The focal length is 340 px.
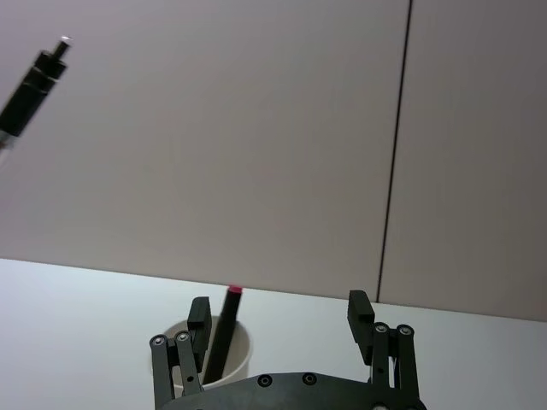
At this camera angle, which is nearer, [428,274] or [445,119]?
[445,119]

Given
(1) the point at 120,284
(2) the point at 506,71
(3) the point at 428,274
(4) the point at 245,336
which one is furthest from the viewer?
(1) the point at 120,284

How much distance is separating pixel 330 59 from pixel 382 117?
10.1cm

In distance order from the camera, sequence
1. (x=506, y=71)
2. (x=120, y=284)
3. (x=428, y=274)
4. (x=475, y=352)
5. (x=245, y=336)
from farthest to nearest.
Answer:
1. (x=120, y=284)
2. (x=428, y=274)
3. (x=475, y=352)
4. (x=506, y=71)
5. (x=245, y=336)

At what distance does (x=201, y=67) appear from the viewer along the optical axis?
47.7 centimetres

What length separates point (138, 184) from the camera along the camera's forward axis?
0.568m

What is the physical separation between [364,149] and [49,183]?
0.558 metres

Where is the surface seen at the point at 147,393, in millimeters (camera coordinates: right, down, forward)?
(-148, 224, 397)

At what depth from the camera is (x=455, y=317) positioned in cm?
49.4

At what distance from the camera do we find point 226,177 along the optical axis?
52.3cm

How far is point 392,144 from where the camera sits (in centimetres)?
44.8

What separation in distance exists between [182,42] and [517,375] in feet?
2.008

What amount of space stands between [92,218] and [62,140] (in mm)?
145

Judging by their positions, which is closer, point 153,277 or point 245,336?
point 245,336

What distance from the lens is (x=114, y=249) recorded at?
628 millimetres

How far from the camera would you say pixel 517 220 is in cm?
44.0

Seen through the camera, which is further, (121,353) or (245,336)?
(121,353)

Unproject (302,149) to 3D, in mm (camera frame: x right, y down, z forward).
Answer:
(43, -80, 480)

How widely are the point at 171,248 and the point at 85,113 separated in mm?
266

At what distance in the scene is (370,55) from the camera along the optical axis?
1.379ft

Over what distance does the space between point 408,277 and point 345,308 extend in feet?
0.348

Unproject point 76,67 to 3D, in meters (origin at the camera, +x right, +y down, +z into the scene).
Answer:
(-0.306, -0.218, 0.524)

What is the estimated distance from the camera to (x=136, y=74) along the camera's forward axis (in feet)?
1.656
